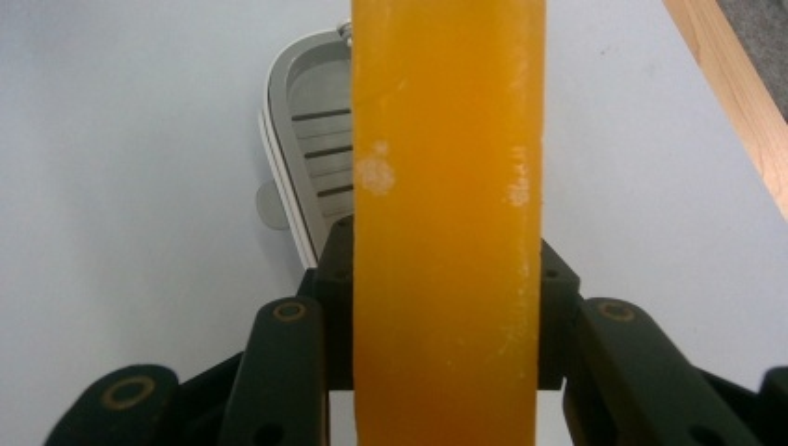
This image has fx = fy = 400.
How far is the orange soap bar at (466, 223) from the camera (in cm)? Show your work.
Actual size ~ 3.2 cm
Opposite edges: (355, 223), (539, 223)
Size in the image = 539 - 355 = 184 px
Depth = focal length * actual size / size in the image = 400 * 3.2 / 184 = 7.0 cm
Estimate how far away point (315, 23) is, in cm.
21.2
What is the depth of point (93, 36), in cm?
19.7
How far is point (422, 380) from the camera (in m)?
0.070
